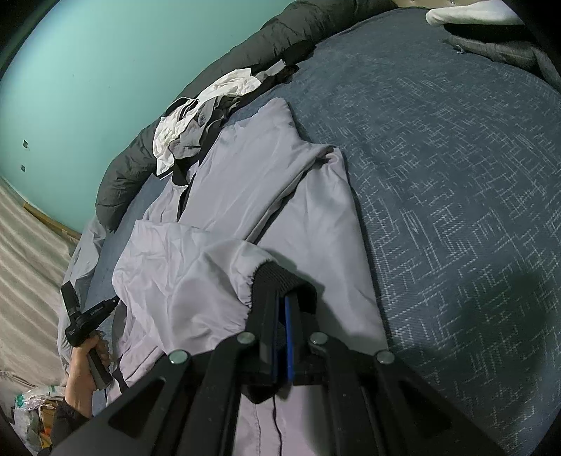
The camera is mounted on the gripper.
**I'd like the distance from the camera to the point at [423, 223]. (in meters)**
0.118 m

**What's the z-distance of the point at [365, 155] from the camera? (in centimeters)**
17.8 cm

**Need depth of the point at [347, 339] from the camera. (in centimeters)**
10.4 cm

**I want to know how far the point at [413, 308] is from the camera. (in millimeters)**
100 mm

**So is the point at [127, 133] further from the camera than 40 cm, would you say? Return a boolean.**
true

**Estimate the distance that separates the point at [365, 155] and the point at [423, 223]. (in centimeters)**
9.2 cm

